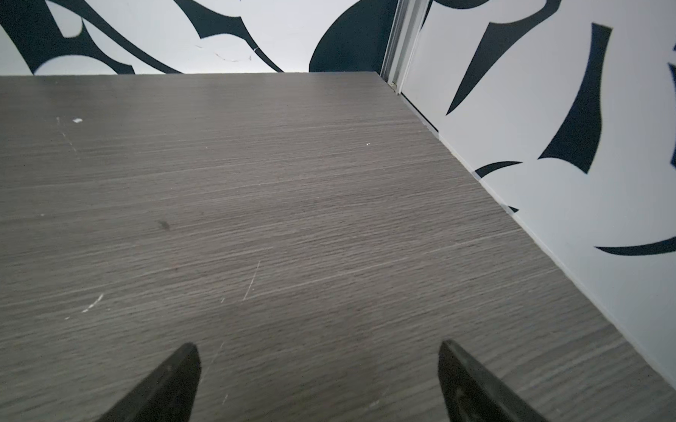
Prompt: Which lies at the greater depth: the point at (578, 393) or the point at (357, 382)?
Response: The point at (578, 393)

Prompt: how far apart the point at (111, 373) and the point at (578, 393)
[inches]
Response: 10.3 inches

Prompt: Please report the distance between the lens and the point at (141, 320). [inches]
Response: 5.6 inches

Prompt: How far is the point at (492, 317) away from the point at (204, 19) in inches?
Response: 18.2 inches

Prompt: What is the distance between the camera and the point at (492, 317) in inches?
Response: 7.2 inches

Prompt: how far away is the point at (111, 373) from the camera in this shot
[inches]
Response: 4.9 inches

